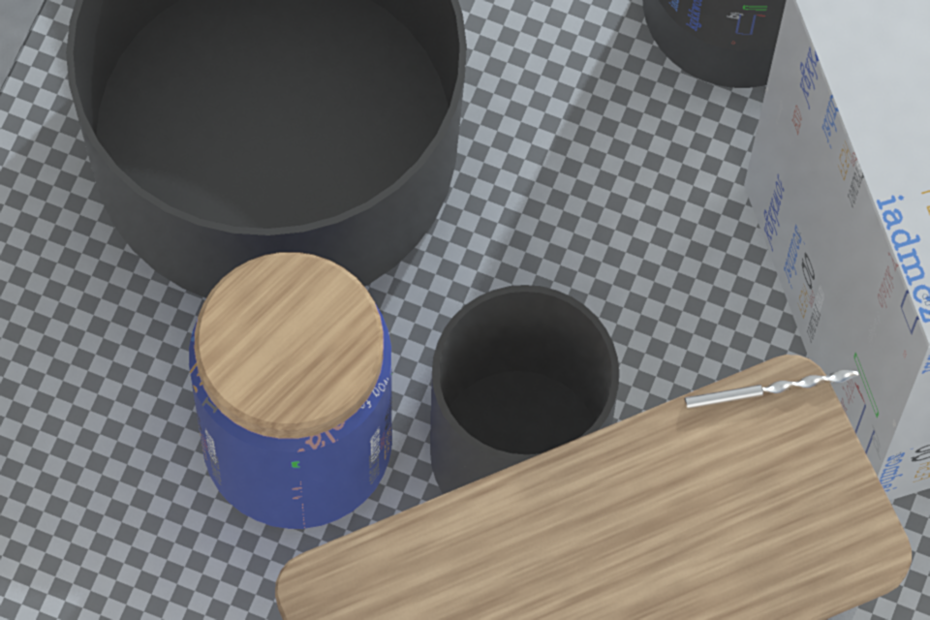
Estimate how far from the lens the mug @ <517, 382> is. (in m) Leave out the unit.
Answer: 1.59
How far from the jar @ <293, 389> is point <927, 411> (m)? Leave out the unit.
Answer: 0.26
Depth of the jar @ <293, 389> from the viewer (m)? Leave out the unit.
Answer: 1.45
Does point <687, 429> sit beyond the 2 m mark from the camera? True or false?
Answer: false
